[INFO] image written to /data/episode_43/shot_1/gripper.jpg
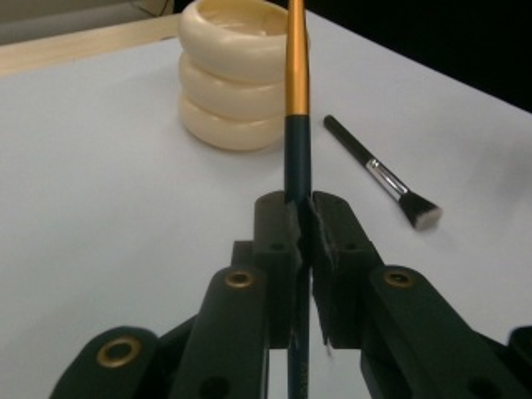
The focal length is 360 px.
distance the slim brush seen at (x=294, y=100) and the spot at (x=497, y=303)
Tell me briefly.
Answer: Straight line: 23.8 centimetres.
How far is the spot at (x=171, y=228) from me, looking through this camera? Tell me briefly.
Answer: Maybe 24.2 centimetres.
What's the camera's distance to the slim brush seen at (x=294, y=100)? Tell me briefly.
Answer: About 9.4 centimetres from the camera.
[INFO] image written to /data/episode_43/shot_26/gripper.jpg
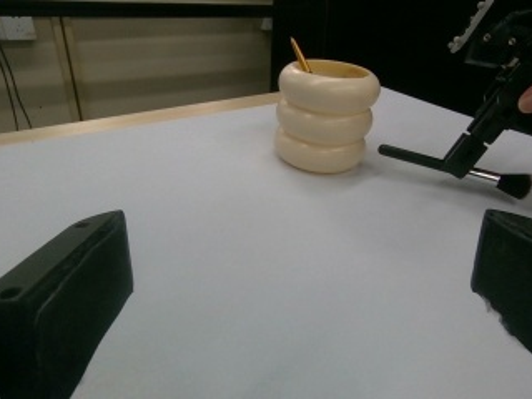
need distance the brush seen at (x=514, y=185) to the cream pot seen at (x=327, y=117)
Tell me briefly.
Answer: It's about 19.0 centimetres.
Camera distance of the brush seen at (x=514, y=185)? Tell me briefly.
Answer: Looks like 34.2 centimetres.
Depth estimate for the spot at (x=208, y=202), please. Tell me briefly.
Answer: That's 31.8 centimetres.
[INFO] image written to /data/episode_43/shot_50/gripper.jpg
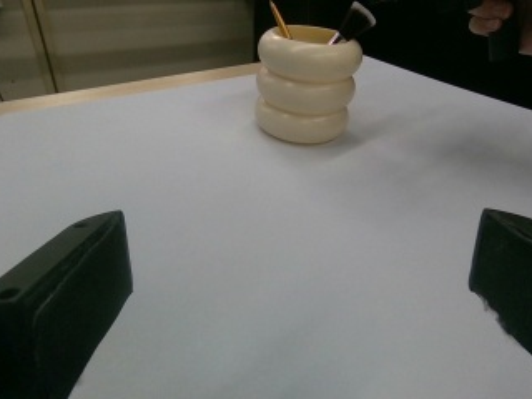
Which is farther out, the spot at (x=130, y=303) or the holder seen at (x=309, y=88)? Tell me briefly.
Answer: I think the holder seen at (x=309, y=88).
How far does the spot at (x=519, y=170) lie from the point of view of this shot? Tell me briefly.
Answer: Roughly 36.8 centimetres from the viewpoint.
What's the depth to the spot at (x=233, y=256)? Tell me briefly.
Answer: 23.6 centimetres or so.
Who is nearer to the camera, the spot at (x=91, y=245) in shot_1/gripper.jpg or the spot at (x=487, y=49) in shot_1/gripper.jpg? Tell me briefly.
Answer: Should be the spot at (x=91, y=245) in shot_1/gripper.jpg.
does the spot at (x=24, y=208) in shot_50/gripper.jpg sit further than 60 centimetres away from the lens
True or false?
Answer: false
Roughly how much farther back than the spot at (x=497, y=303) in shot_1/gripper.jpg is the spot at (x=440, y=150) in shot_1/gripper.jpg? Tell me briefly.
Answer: Around 12.3 centimetres deeper.
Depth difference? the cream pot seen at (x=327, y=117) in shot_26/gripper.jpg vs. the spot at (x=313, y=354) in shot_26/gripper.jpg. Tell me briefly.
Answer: Something like 14.7 centimetres.
